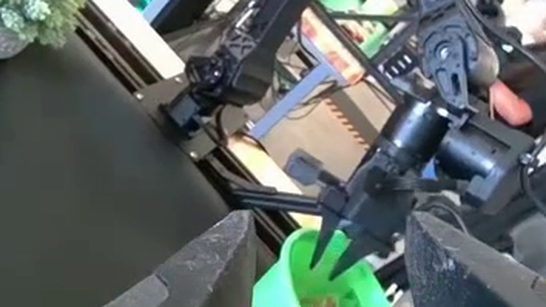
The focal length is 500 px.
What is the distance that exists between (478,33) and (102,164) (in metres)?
0.428

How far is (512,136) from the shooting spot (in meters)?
0.427

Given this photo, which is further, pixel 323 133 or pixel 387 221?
pixel 323 133

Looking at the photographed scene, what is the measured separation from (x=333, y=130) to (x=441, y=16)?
300.6 cm

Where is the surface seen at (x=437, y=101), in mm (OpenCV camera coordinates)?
(153, -49, 461)

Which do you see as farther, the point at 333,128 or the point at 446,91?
the point at 333,128

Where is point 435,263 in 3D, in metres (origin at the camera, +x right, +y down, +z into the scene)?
(0.028, 0.019, 0.086)

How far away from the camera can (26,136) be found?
535 millimetres

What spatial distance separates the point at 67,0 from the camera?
0.543 m

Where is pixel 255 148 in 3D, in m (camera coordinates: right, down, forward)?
(-0.029, -0.008, 0.831)

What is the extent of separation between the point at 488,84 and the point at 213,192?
387mm

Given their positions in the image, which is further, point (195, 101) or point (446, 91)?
point (195, 101)

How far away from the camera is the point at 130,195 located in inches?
23.04

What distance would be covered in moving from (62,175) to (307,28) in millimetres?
1259

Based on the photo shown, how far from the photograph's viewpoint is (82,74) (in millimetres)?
655

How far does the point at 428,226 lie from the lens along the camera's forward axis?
0.096m

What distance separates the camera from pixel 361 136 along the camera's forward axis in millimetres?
3720

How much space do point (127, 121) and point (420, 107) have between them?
0.383m

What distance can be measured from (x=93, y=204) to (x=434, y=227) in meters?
0.500

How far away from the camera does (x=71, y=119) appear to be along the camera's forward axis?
1.950 feet

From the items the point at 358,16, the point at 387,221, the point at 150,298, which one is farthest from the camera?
the point at 358,16

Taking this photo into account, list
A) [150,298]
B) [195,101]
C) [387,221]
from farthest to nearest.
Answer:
[195,101] → [387,221] → [150,298]

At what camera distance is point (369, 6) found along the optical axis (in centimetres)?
212.7
